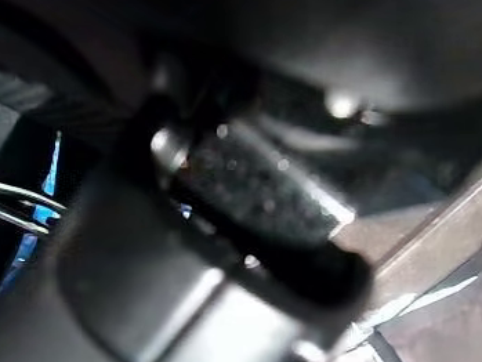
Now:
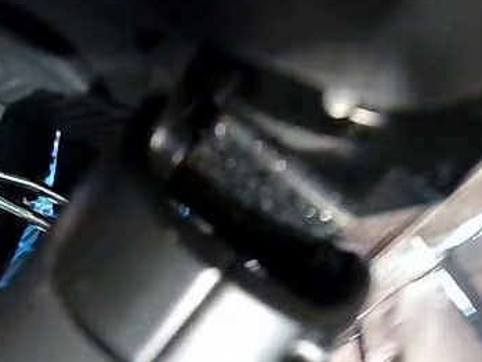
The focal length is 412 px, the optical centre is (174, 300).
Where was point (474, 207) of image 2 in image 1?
[394, 291]
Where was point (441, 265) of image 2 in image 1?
[367, 341]
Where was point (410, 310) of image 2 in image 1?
out of view
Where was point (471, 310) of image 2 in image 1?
out of view
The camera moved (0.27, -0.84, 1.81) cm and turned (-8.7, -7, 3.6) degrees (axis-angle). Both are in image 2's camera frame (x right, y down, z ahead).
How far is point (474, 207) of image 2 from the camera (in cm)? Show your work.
Same point in image 1: (394, 291)
Lens distortion: small
Without the rotation = (394, 291) rotated by (8.7, 7, -3.6) degrees = (465, 207)
Parallax in x = 465 - 474 = -9 px, too small to triangulate
Depth ~ 77.3 cm
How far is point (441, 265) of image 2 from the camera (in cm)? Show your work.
Same point in image 1: (367, 341)
Lens distortion: small
Without the rotation = (367, 341) rotated by (8.7, 7, -3.6) degrees = (433, 264)
Parallax in x = 433 - 441 = -8 px, too small to triangulate
Depth ~ 90.0 cm
